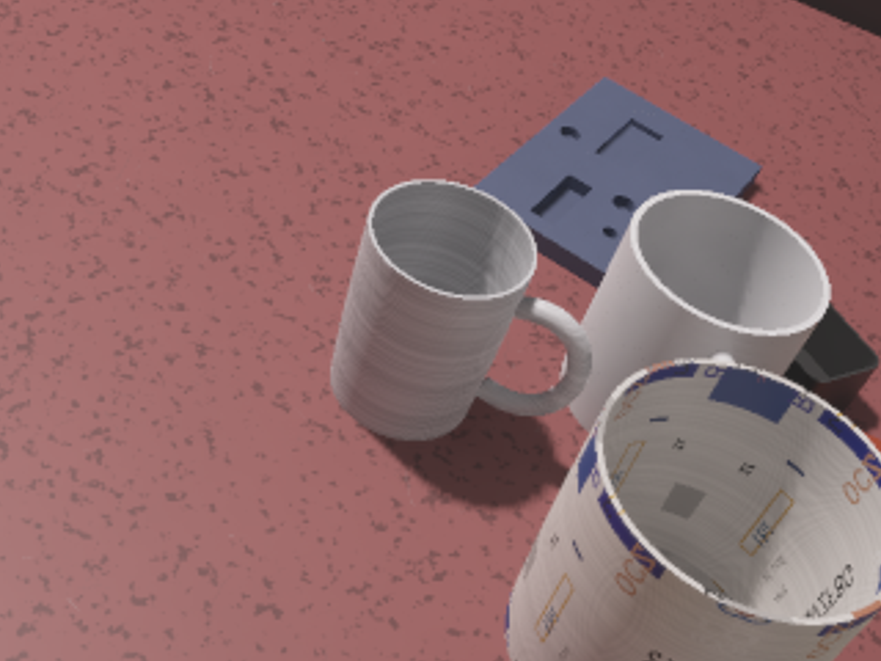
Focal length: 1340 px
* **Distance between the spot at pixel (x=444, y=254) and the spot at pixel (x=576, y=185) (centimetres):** 16.3
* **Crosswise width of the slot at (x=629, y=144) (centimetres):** 2.1
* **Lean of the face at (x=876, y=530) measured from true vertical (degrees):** 0
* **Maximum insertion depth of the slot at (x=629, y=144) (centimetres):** 0.4
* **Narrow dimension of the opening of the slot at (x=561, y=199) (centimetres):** 1.5
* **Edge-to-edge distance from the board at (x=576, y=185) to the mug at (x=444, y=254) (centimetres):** 9.9
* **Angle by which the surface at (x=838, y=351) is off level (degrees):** 90
